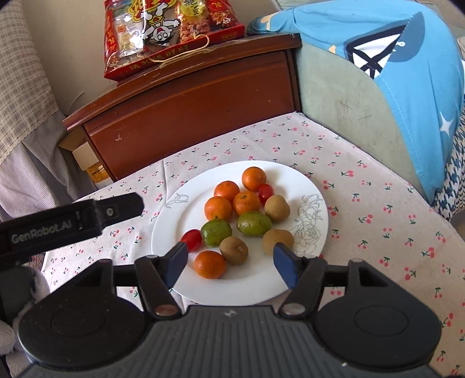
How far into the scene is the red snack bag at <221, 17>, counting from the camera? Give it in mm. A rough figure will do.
400 millimetres.

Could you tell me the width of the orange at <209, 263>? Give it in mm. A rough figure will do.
30 millimetres.

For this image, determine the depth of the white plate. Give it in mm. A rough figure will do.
184 millimetres.

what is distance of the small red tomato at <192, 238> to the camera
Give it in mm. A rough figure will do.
225 millimetres.

